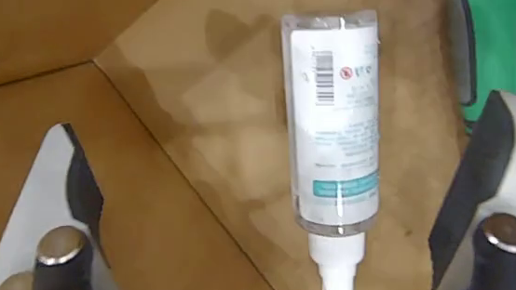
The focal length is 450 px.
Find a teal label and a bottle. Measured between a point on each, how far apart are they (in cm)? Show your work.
Teal label: at (322, 189), depth ≈ 19.6 cm
Bottle: at (331, 56), depth ≈ 18.0 cm
Difference across the image ≈ 5.7 cm
Depth difference = 19.6 − 18.0 = 1.6 cm
Straight-line distance = √(difference across the image² + depth difference²) = √(5.7² + 1.6²) = 5.9 cm
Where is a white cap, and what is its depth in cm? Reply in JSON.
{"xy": [334, 253], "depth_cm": 20.7}
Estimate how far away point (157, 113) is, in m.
0.255
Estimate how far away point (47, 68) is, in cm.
21.6
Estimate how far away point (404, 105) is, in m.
0.225
